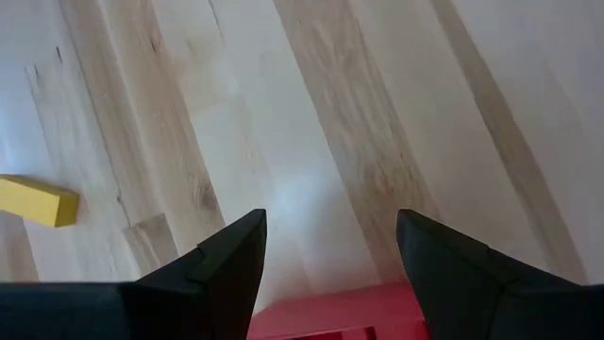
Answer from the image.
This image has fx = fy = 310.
**How far laterally do the gripper fingers have to travel to be aligned with the yellow block?**
Left: 209 millimetres.

**How much farther forward along the gripper's axis is the yellow block than the fingertips?**
112 millimetres.

